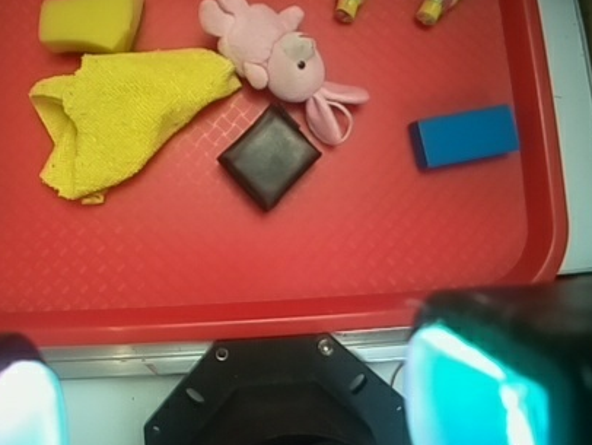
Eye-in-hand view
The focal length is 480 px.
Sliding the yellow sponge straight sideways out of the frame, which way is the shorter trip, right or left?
left
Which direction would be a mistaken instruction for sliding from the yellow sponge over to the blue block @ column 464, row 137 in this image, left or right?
left
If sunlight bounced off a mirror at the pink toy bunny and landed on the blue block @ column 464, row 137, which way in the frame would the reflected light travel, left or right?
right
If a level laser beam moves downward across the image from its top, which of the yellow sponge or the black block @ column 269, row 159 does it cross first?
the yellow sponge
